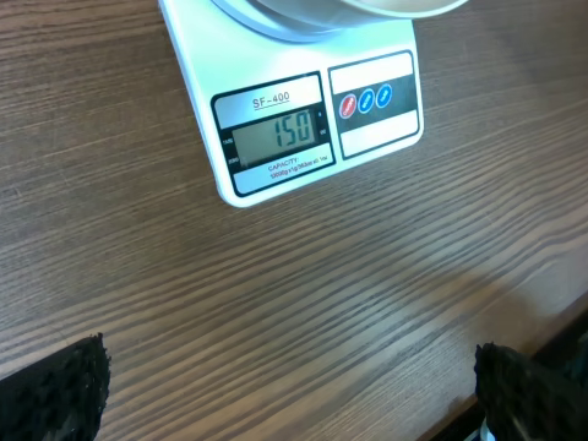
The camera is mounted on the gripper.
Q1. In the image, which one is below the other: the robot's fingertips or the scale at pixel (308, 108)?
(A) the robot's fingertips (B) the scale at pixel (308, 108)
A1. (A) the robot's fingertips

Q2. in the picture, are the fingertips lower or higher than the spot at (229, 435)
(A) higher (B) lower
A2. (A) higher

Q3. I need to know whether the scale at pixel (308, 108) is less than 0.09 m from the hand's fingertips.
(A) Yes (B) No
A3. (B) No

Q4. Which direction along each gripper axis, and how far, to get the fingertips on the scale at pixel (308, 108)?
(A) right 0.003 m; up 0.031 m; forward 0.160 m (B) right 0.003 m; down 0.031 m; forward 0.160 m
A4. (A) right 0.003 m; up 0.031 m; forward 0.160 m

